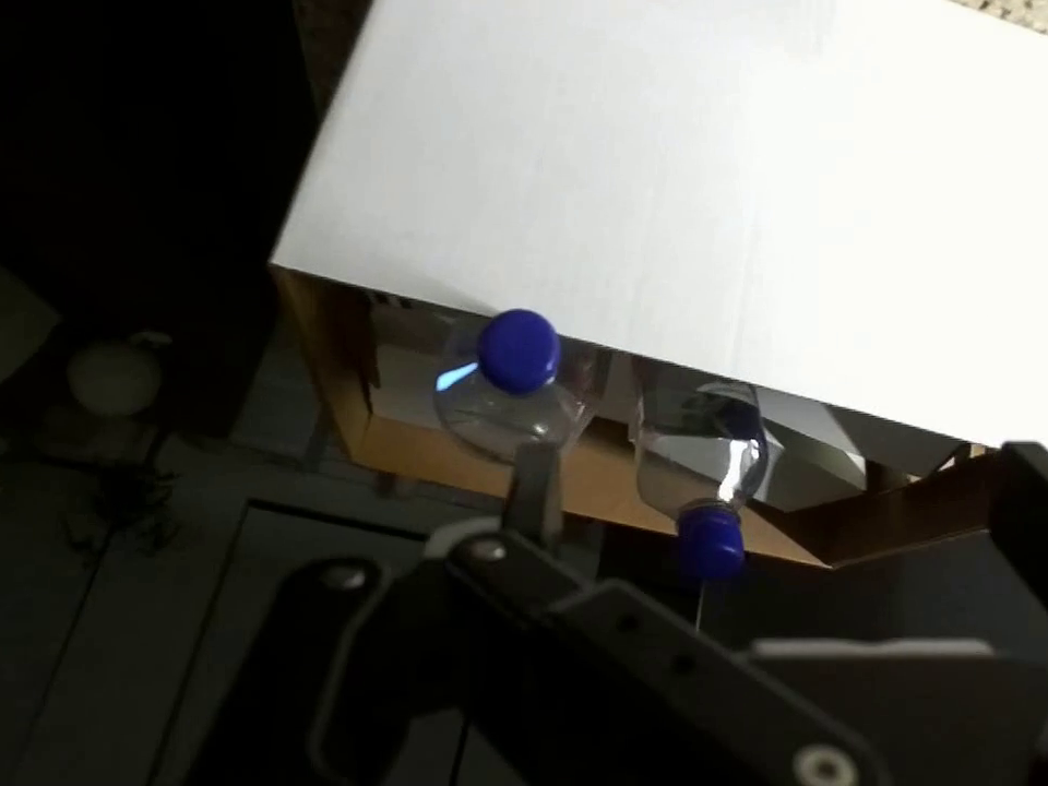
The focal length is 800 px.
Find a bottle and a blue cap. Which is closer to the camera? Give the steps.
Bottle: pixel (701, 438), depth ≈ 39.8 cm
Blue cap: pixel (517, 345), depth ≈ 28.5 cm
Depths: 28.5 < 39.8
Answer: blue cap
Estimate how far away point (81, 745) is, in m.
2.989
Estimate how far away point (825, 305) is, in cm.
35.1
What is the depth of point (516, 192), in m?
0.332
